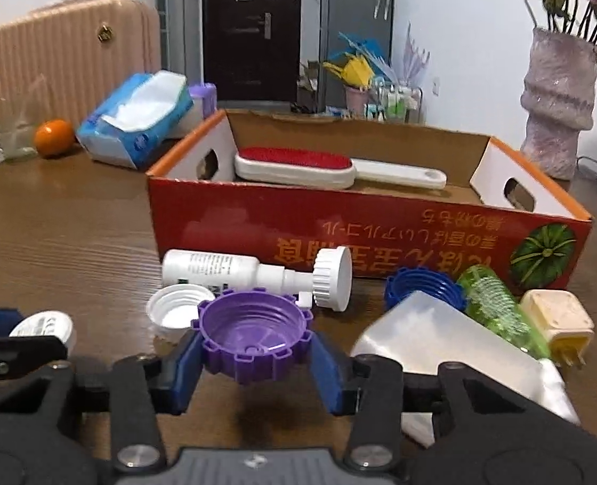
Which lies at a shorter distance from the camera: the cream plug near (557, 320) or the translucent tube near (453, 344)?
The translucent tube, I think.
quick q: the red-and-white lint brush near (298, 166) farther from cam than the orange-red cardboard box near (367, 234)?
yes
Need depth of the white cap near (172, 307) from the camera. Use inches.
It's roughly 8.7 inches from the lens.
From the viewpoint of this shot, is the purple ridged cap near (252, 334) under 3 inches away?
no
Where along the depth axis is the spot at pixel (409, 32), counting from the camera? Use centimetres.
That's 222.5 centimetres.
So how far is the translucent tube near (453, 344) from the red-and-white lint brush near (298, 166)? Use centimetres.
That's roughly 27.3 centimetres.
